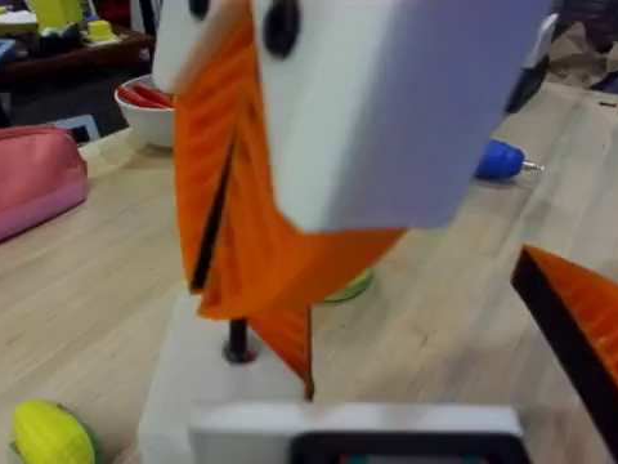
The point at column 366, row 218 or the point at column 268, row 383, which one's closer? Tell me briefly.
Looks like the point at column 366, row 218.
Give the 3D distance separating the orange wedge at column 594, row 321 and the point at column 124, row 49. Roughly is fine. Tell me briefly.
approx 64 inches
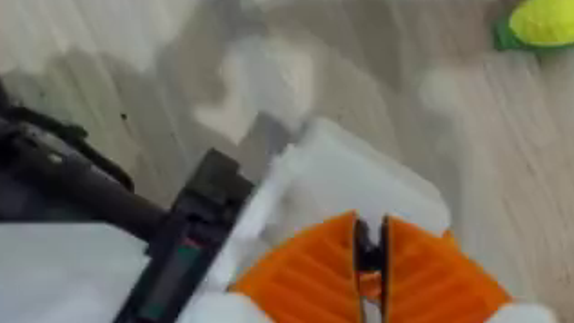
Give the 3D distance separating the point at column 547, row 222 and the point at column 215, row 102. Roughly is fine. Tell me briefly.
approx 8 inches
